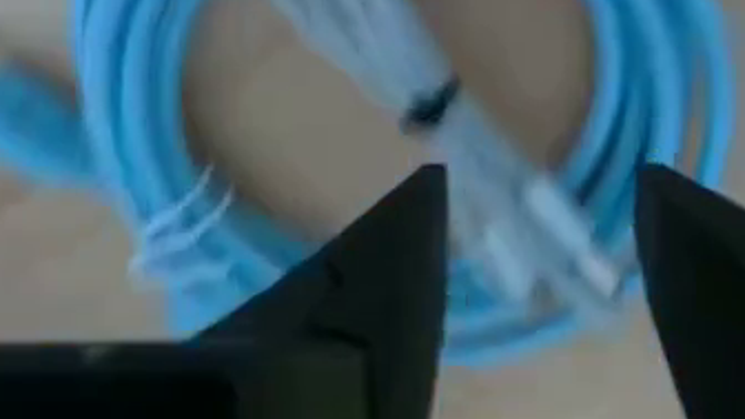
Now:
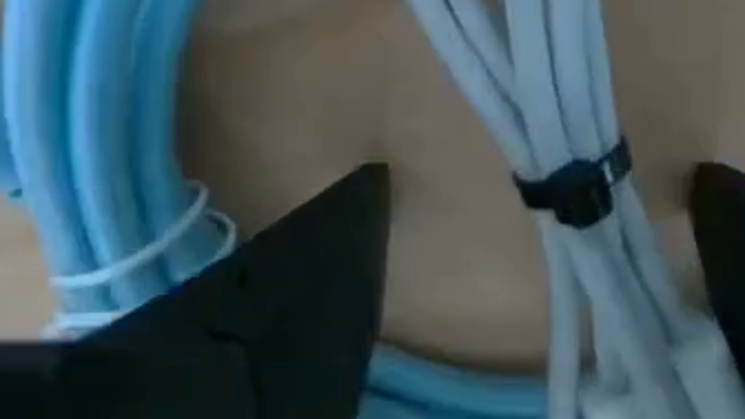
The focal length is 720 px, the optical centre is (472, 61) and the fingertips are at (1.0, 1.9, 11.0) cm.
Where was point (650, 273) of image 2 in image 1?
[495, 145]
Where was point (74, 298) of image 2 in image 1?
[146, 241]
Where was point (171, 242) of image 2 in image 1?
[194, 197]
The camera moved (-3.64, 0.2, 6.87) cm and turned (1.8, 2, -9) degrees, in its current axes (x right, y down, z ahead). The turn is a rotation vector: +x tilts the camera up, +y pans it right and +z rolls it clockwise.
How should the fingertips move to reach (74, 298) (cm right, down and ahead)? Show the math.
Same point in image 1: (146, 241)
Lens distortion: small
Corrected for the turn = (146, 241) rotated by (-1.8, -2, 9) degrees = (86, 212)
Disparity in y = 212 - 298 = -86 px
Pixels from centre = 212 - 61 = 151 px
Depth = (focal length * move down - pixels from centre * move ahead) / disparity = (720 * 0.2 - 151 * 6.87) / (-86) = (144 - 1037.37) / (-86) = -893.37 / (-86) = 10.4 cm
Right of the camera = (x - centre x) * depth / focal length = (74 - 472) * 10.4 / 720 = -5.7 cm
Down from the camera = (y - centre y) * depth / focal length = (298 - 61) * 10.4 / 720 = 3.4 cm
From the fingertips = (right, down, depth) - fingertips = (-5.7, 3.4, 10.4) - (1.0, 1.9, 11.0) = (-6.7, 1.5, -0.6) cm
Would the fingertips close on that exact spot? no
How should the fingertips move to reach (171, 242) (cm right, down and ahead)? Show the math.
Same point in image 1: (194, 197)
Lens distortion: small
Corrected for the turn = (194, 197) rotated by (-1.8, -2, 9) degrees = (143, 174)
Disparity in y = 174 - 242 = -68 px
Pixels from centre = 174 - 61 = 113 px
Depth = (focal length * move down - pixels from centre * move ahead) / disparity = (720 * 0.2 - 113 * 6.87) / (-68) = (144 - 776.31) / (-68) = -632.31 / (-68) = 9.3 cm
Right of the camera = (x - centre x) * depth / focal length = (171 - 472) * 9.3 / 720 = -3.9 cm
Down from the camera = (y - centre y) * depth / focal length = (242 - 61) * 9.3 / 720 = 2.3 cm
From the fingertips = (right, down, depth) - fingertips = (-3.9, 2.3, 9.3) - (1.0, 1.9, 11.0) = (-4.9, 0.4, -1.7) cm
Would the fingertips close on that exact spot? maybe
